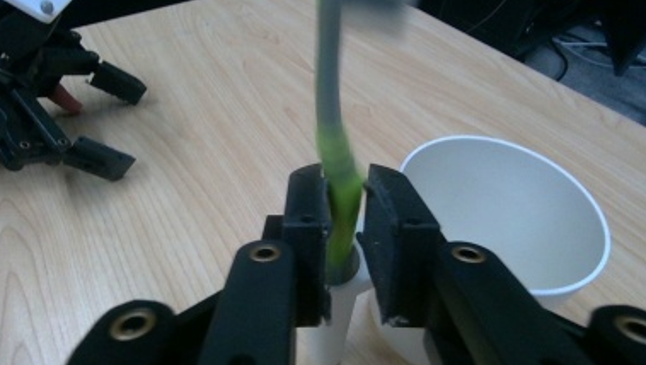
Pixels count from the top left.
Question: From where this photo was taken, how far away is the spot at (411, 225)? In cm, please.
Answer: 7.5 cm

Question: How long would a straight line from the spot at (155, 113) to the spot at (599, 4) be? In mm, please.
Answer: 1924 mm

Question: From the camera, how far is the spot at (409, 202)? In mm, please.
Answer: 85 mm

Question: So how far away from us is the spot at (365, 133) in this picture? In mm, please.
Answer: 315 mm

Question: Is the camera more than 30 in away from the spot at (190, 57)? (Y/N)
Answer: N

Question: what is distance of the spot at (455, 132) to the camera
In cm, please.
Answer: 32.1 cm

